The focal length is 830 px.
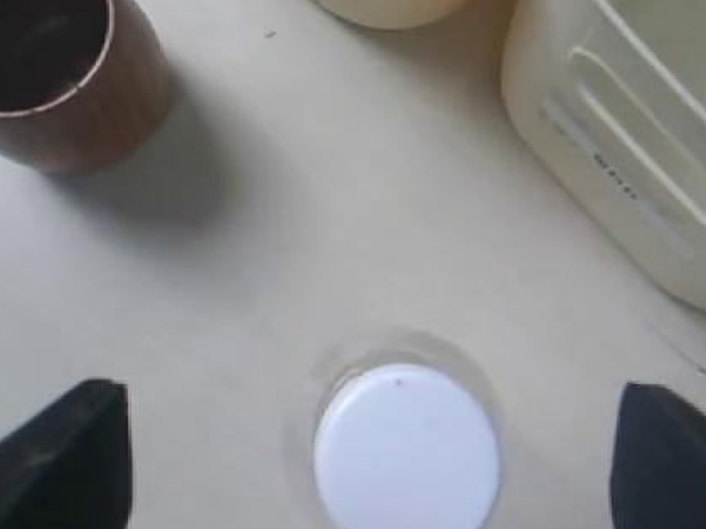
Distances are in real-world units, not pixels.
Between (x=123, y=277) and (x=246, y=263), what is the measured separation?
48 millimetres

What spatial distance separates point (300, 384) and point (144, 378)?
60 mm

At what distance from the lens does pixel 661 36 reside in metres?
0.345

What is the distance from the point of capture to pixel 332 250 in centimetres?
33.2

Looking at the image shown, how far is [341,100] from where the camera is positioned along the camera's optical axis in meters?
0.341

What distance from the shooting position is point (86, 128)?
283mm

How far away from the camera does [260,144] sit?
0.339 metres

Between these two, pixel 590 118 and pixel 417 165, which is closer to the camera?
pixel 590 118

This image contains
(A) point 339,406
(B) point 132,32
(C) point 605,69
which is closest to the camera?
(A) point 339,406

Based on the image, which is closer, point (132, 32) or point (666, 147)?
point (666, 147)

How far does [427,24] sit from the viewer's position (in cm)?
34.6

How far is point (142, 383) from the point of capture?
1.069ft

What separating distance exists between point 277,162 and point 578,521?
0.181 metres

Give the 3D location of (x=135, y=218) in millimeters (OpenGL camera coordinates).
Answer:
(-87, 19, -335)

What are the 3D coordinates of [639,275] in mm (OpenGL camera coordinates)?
(114, -4, -329)

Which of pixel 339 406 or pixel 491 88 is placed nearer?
pixel 339 406

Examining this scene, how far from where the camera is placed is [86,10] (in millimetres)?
311

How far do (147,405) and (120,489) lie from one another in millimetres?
214

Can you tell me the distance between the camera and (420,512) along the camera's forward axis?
169 mm

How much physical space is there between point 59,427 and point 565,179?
0.841 feet

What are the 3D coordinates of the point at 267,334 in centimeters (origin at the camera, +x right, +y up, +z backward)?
(-3.3, -2.7, -32.8)

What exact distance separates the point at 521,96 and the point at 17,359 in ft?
0.707

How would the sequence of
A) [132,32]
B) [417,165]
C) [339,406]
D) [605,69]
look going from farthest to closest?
1. [417,165]
2. [132,32]
3. [605,69]
4. [339,406]
